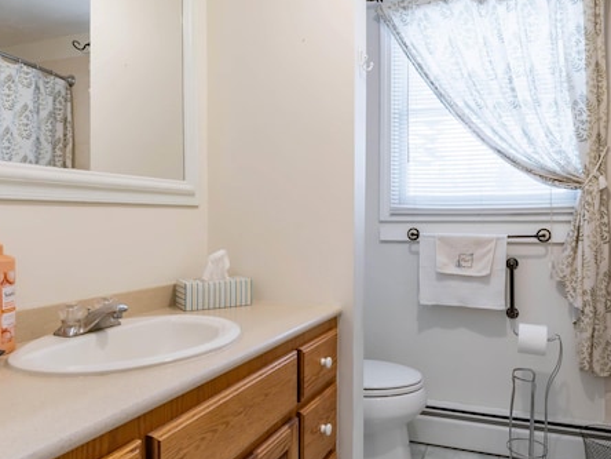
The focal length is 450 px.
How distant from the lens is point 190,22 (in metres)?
1.57

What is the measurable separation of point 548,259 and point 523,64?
0.93 m

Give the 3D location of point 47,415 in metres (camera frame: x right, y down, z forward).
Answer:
(-0.35, 0.25, 0.66)

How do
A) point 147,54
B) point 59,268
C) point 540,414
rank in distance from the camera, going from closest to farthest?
point 59,268
point 147,54
point 540,414

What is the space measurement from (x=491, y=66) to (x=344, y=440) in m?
1.77

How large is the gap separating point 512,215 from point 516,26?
0.90 meters

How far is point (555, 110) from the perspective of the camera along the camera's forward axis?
197 cm

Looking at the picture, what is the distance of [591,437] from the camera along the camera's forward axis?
1.89m

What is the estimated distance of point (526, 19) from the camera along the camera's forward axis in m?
1.99

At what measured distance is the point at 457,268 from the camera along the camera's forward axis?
211 centimetres

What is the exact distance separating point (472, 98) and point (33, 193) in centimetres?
185

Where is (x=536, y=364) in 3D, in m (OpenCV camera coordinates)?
(1.10, 0.64, 2.04)

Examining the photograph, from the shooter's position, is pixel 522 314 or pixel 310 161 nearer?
pixel 310 161

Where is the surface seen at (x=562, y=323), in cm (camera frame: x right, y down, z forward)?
(120, 44, 199)

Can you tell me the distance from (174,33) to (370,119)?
116 centimetres

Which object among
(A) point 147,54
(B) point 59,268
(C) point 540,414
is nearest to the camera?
(B) point 59,268

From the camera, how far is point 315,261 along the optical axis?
1.50 meters

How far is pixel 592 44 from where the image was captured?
6.10 feet

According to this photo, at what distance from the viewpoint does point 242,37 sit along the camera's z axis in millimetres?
1604

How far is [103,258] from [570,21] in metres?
2.13

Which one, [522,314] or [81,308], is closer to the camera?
[81,308]

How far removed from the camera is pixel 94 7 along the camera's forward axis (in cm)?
126

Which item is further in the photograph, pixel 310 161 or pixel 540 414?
pixel 540 414
